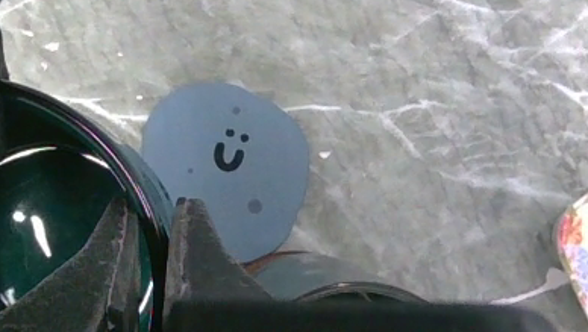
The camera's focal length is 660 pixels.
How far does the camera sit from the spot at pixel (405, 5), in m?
About 0.344 m

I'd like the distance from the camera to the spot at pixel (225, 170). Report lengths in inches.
About 12.7 in

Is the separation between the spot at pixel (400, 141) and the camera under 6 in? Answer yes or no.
No

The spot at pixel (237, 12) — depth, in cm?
About 32.5 cm

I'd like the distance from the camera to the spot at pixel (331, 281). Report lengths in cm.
About 25.2 cm

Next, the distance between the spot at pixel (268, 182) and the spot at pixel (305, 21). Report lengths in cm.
About 8.3 cm

